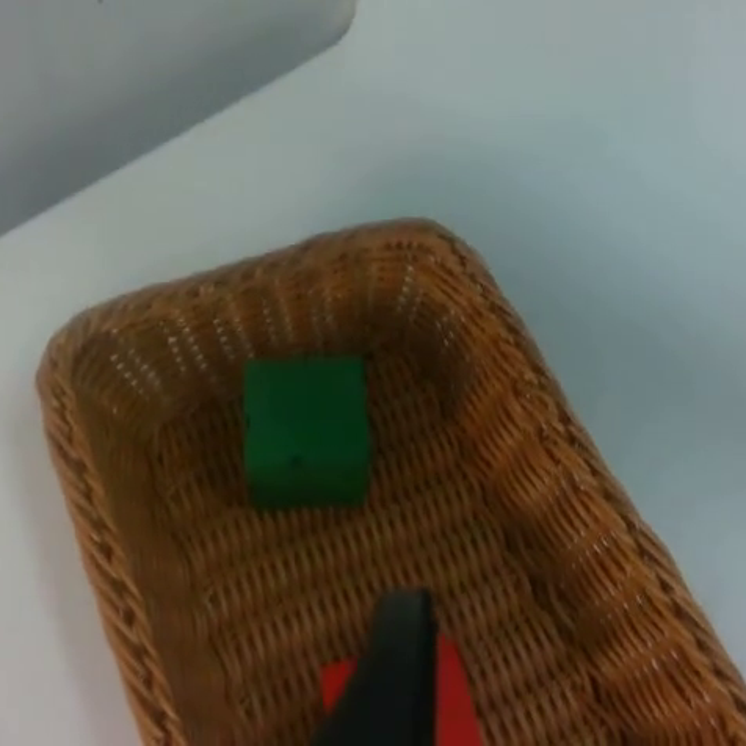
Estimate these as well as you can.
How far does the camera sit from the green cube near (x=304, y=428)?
About 15.1 in

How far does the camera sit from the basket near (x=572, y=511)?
About 15.1 in

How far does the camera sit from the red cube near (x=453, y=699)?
About 13.1 in

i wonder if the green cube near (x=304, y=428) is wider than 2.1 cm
Yes

